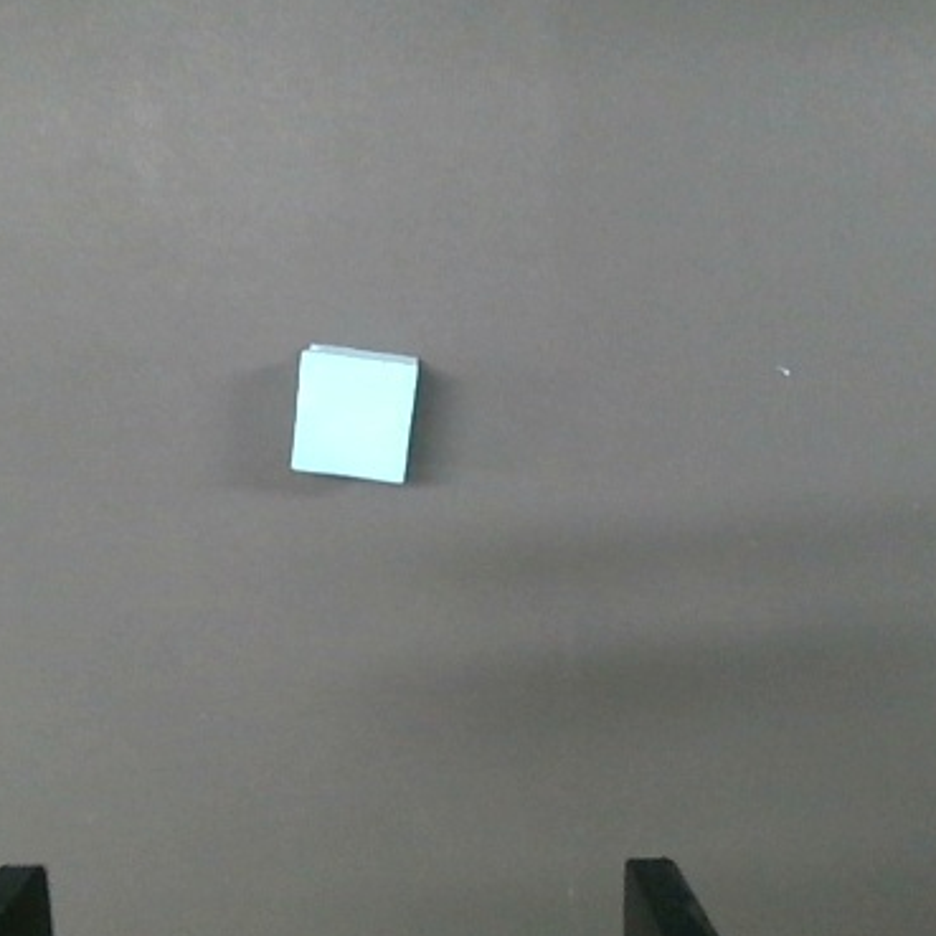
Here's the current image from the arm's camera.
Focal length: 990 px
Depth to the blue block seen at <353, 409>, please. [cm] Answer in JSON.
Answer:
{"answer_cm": 48.5}
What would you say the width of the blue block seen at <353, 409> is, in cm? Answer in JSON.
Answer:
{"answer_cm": 5.6}
